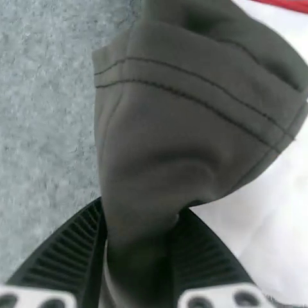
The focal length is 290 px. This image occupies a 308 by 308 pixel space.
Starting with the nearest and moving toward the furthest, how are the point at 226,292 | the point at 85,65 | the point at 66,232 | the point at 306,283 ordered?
1. the point at 226,292
2. the point at 66,232
3. the point at 306,283
4. the point at 85,65

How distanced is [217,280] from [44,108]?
23.6 centimetres

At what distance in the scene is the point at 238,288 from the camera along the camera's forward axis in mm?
75

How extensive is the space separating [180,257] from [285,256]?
117mm

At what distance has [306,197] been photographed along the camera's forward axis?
175mm

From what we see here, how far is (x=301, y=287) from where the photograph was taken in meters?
0.177

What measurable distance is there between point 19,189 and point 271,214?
0.754 feet

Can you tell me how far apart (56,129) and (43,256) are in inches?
7.76

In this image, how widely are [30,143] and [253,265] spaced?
21.8 centimetres

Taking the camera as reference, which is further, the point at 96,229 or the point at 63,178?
the point at 63,178

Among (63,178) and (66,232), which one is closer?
(66,232)

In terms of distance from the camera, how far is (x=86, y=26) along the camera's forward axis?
25.2 centimetres

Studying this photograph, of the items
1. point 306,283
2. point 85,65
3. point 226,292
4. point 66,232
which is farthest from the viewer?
point 85,65

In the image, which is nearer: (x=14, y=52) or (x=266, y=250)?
(x=266, y=250)

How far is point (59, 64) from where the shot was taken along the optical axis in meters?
0.262

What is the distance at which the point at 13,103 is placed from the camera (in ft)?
0.903

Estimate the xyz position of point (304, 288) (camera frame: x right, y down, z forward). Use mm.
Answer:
(91, 82, 176)

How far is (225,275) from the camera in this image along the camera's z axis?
83 mm

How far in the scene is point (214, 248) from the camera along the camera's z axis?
0.311 feet

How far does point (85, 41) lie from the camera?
10.00 inches

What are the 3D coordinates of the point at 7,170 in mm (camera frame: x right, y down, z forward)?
(-144, 16, 285)

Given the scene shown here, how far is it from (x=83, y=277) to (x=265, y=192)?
0.132 meters

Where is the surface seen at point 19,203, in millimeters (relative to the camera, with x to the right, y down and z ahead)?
(-133, 49, 287)
